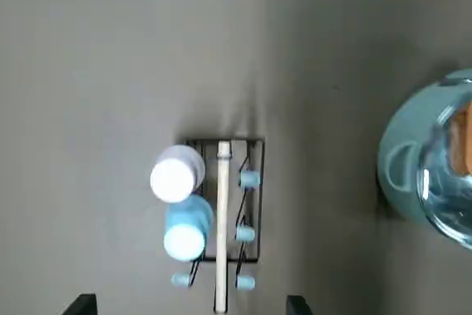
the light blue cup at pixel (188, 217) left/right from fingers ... 2.8 cm left.
